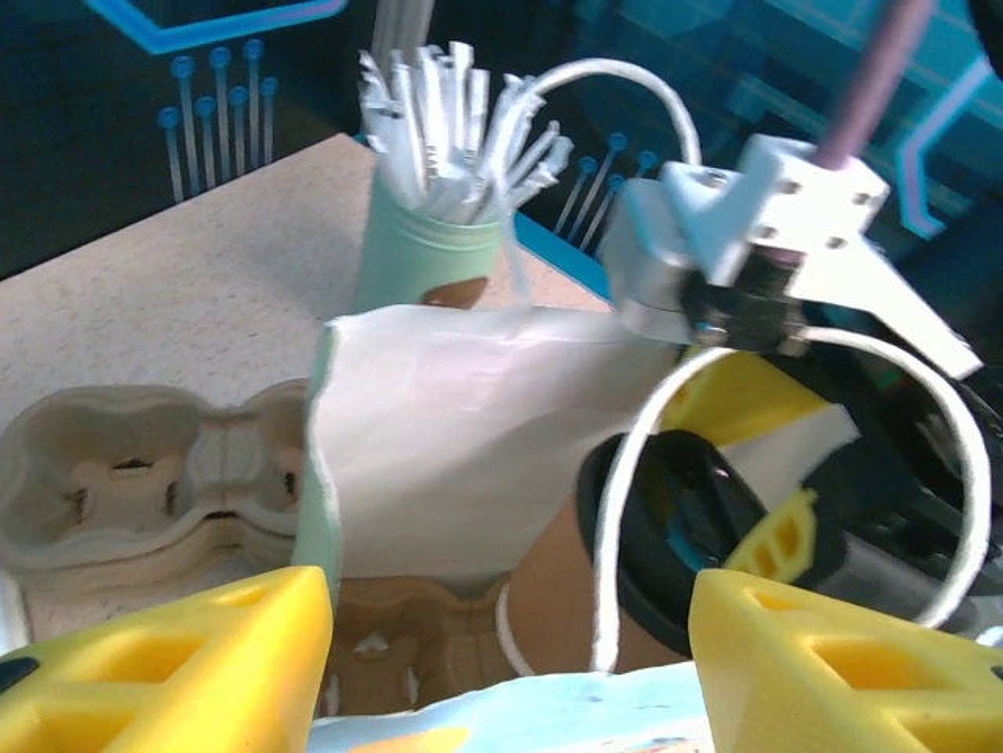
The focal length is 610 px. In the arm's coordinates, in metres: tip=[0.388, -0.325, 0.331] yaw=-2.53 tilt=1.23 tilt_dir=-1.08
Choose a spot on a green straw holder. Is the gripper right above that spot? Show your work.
Green straw holder: at (419, 259)
Spot straight below the gripper: (430, 696)
Gap right in the picture: about -0.009 m
Gap up in the picture: about 0.316 m
Picture right, in the arm's axes = (cos(yaw), sin(yaw)) = (cos(-2.53), sin(-2.53)) = (-0.819, -0.574)
Picture up, in the arm's axes = (-sin(yaw), cos(yaw)) = (0.574, -0.819)
Move = gap right * picture right + gap up * picture up = -0.009 * (-0.819, -0.574) + 0.316 * (0.574, -0.819) = (0.189, -0.254) m
Goal = tip + move = (0.388, -0.325) + (0.189, -0.254) = (0.577, -0.579) m
Length of the move = sqrt(0.189^2 + (-0.254)^2) = 0.317 m
Lined up (within 0.02 m)? 0.317 >= 0.02, so no
